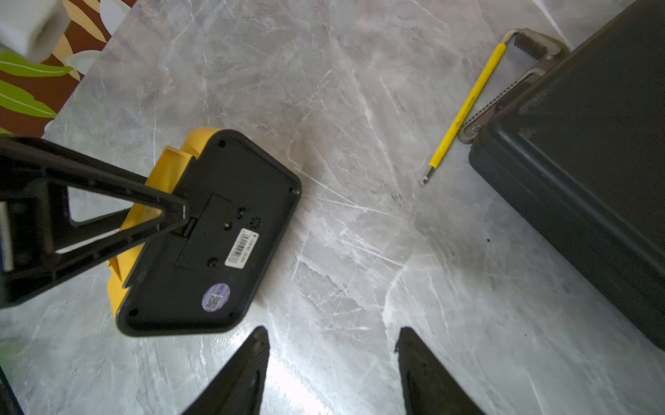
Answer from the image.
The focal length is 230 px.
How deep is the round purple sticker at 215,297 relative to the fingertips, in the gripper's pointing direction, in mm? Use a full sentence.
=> The approach-axis offset between the TCP and the round purple sticker at 215,297 is 89 millimetres.
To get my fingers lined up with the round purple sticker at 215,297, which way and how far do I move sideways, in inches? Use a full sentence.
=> The left/right displacement of the round purple sticker at 215,297 relative to the tool tip is 4.1 inches to the left.
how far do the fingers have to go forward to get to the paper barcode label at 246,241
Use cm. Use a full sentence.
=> Projected onto the approach axis, the distance from the fingertips to the paper barcode label at 246,241 comes to 11.7 centimetres.
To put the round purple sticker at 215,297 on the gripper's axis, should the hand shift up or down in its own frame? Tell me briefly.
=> The gripper should go down.
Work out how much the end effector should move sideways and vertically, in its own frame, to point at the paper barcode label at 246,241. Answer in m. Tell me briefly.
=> Shift 0.080 metres to the left and 0.035 metres down.
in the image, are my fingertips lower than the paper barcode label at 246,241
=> Yes.
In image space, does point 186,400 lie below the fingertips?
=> Yes.
